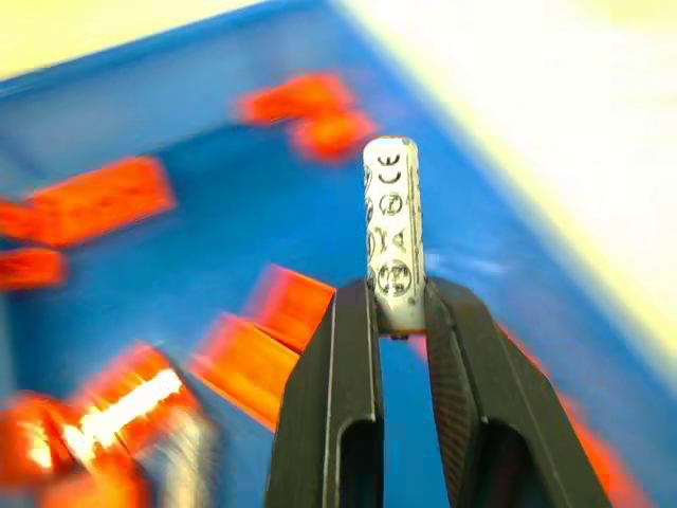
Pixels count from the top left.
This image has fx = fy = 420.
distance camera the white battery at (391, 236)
approximately 9.9cm
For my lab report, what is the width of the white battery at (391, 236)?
approximately 1.3cm
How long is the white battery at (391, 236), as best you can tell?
approximately 4.9cm
